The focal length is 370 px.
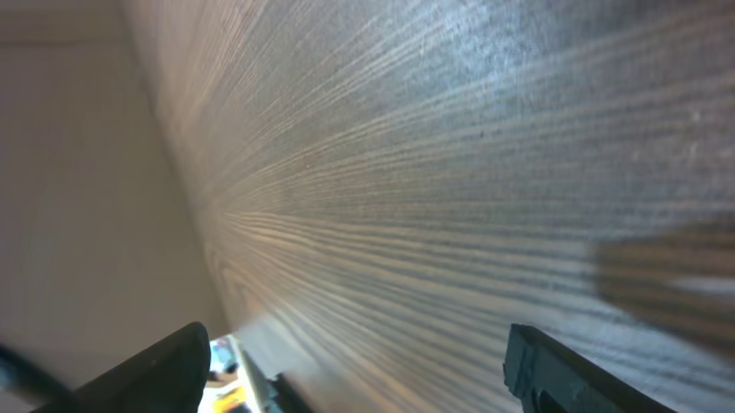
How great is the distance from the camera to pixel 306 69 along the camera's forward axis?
0.609 feet

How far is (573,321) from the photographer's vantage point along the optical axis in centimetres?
10.4

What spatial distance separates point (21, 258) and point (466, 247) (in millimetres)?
854

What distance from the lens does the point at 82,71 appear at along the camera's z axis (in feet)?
2.350

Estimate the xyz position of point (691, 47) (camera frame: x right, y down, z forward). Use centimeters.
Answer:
(5.9, -2.9, 6.7)

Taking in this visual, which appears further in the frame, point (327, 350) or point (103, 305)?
point (103, 305)

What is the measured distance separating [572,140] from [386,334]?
0.147 meters

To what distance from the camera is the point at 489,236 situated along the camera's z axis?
0.395 feet

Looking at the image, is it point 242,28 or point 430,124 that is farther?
point 242,28

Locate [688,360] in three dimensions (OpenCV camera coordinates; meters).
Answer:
(0.073, 0.035, 0.083)

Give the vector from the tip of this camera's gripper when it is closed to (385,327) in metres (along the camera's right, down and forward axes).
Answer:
(0.012, 0.031, 0.106)

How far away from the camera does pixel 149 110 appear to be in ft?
2.513

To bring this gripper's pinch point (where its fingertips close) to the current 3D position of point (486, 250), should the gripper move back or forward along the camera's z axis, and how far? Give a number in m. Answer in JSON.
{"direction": "forward", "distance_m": 0.028}

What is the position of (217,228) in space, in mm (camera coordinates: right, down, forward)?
(-215, 34, 548)

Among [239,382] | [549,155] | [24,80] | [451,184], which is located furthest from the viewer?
[239,382]

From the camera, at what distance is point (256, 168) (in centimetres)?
30.2

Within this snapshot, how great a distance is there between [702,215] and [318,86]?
0.496 ft

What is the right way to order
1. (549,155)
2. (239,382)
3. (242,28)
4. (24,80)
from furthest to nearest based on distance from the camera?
(239,382) → (24,80) → (242,28) → (549,155)

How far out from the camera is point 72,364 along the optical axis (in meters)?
0.705

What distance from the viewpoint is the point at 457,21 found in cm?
10.5

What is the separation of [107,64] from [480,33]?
866 mm

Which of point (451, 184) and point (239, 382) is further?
point (239, 382)

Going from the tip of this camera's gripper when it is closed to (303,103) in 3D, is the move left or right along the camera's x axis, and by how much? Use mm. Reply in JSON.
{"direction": "left", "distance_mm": 32}

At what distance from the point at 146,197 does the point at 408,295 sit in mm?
754

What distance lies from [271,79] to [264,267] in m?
0.219

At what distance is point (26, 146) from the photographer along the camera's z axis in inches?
26.64

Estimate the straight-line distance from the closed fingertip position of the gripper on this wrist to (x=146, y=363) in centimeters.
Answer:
4.8
